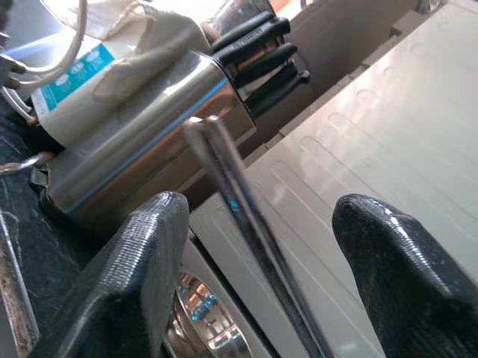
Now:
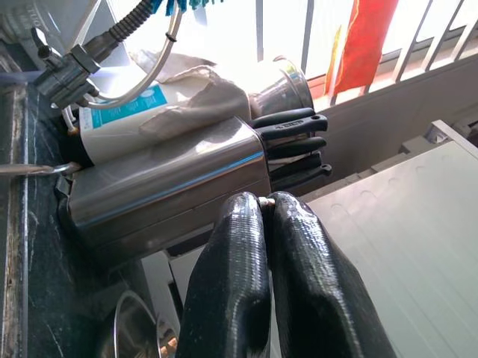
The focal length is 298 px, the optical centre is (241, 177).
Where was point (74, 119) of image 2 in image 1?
[29, 109]
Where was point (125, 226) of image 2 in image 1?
[113, 198]
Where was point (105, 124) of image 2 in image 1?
[60, 102]
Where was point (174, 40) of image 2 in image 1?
out of view
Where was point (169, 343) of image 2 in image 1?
[197, 290]
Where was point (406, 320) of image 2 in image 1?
[429, 205]
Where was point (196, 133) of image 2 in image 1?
[154, 82]
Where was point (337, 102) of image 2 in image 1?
[308, 1]
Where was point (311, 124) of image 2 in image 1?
[271, 31]
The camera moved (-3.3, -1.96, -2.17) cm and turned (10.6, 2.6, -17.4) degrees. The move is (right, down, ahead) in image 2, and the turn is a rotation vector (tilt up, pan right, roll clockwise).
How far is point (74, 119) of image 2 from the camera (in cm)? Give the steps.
In image 1: (29, 109)
Lens distortion: small
Without the rotation = (29, 109) rotated by (-10.6, -2.6, 17.4) degrees = (40, 102)
Shift in x = 40 - 74 = -34 px
Pixels from centre = 40 - 241 = -201 px
Depth = (focal length * move right - pixels from centre * move ahead) / shift = (298 * (-3.3) - (-201) * (-2.17)) / (-34) = (-983.4 - 436.17) / (-34) = -1419.57 / (-34) = 41.8 cm
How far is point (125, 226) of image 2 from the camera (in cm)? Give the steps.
In image 1: (113, 198)
Lens distortion: small
Without the rotation = (113, 198) rotated by (-10.6, -2.6, 17.4) degrees = (85, 211)
Shift in x = 85 - 125 = -40 px
Pixels from centre = 85 - 241 = -156 px
Depth = (focal length * move right - pixels from centre * move ahead) / shift = (298 * (-3.3) - (-156) * (-2.17)) / (-40) = (-983.4 - 338.52) / (-40) = -1321.92 / (-40) = 33.0 cm
